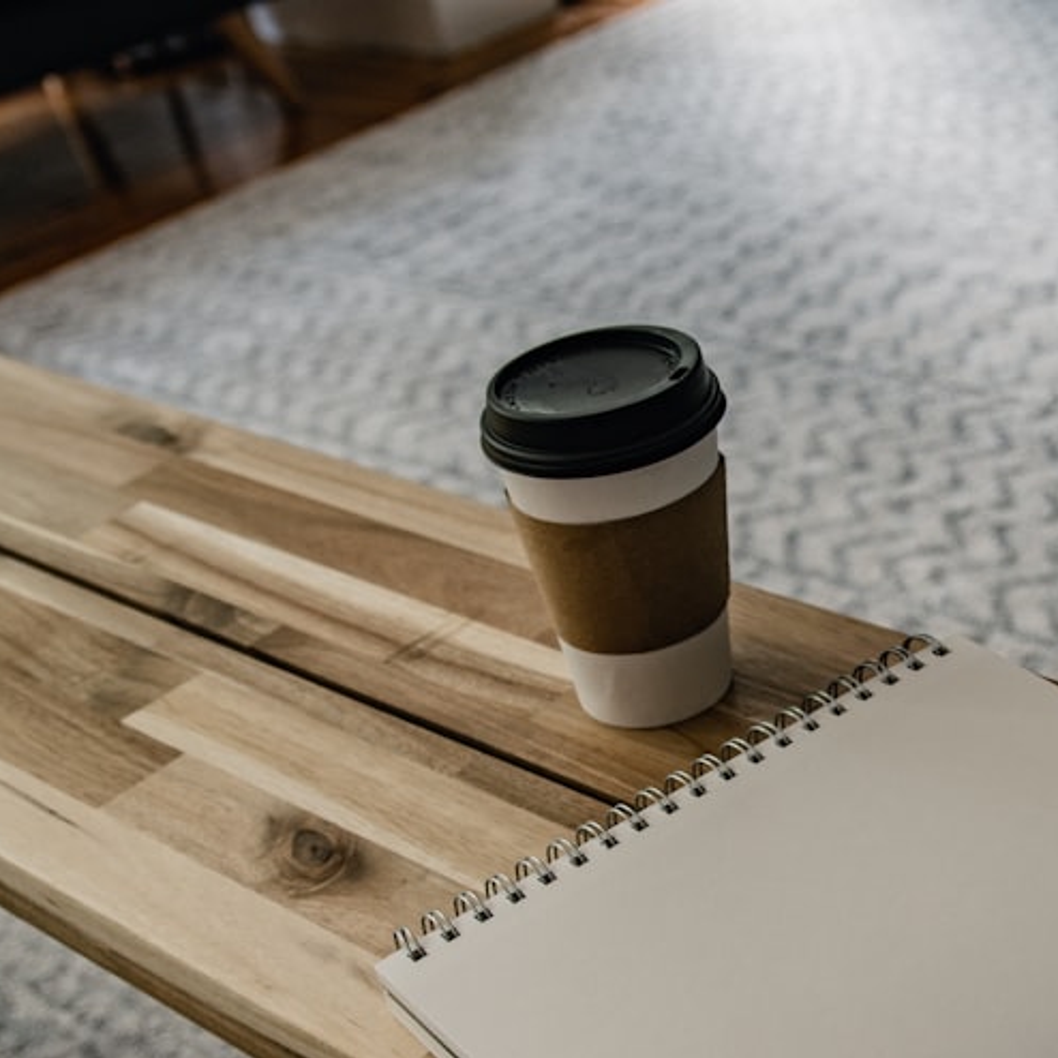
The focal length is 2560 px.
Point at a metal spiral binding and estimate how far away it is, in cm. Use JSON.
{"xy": [667, 793], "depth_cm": 76.5}
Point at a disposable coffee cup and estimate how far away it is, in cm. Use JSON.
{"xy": [620, 512], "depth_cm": 75.9}
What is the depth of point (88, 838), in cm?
80.0
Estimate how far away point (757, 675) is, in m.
0.843
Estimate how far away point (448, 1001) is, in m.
0.701
